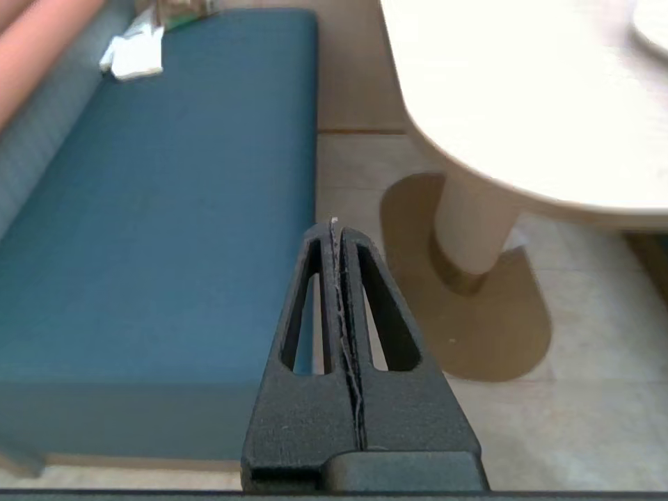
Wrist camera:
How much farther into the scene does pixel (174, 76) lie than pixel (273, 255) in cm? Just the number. 35.0
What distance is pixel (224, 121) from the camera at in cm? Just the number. 92.1
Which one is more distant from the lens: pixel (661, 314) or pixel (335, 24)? pixel (335, 24)
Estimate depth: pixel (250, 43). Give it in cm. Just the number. 114.9
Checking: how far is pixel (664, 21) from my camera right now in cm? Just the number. 50.4
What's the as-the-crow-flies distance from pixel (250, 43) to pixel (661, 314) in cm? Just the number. 120.0
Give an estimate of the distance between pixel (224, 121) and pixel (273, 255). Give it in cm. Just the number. 38.2
